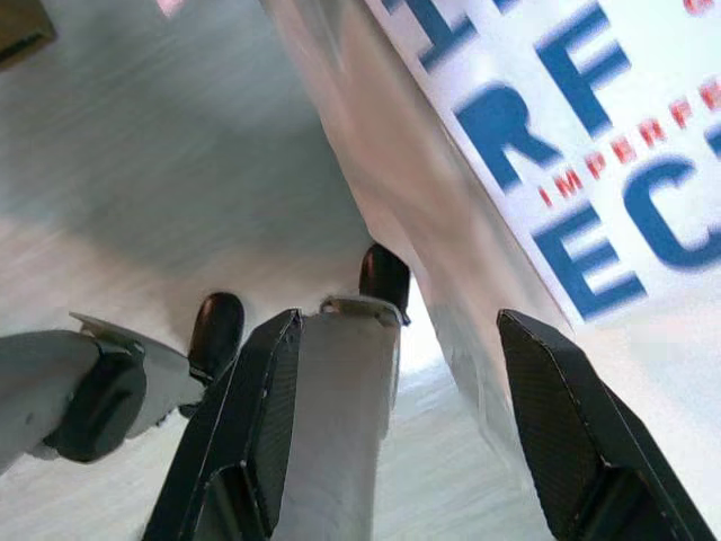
<question>State how much farther from the camera the surface at (615, 183) is than the surface at (666, 511). Use centimeters. Roughly is fine. Reply in plain English.</question>
<answer>7 cm.</answer>
<question>Determine whether the surface at (478, 150) is positioned at a distance of less than 30 cm from the camera.</question>
<answer>yes</answer>
<question>depth check: the surface at (55, 487) vs the surface at (72, 444), which is farther
Reply in plain English.</question>
<answer>I'd go with the surface at (55, 487).</answer>
